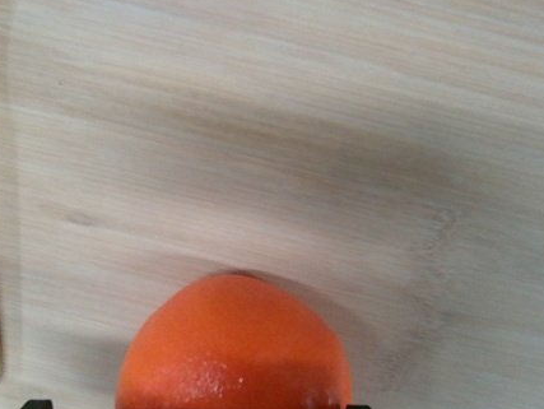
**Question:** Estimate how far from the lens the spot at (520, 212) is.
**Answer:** About 6.6 inches.

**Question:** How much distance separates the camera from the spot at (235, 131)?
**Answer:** About 6.3 inches.

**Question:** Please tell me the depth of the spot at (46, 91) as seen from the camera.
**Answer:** About 6.2 inches.

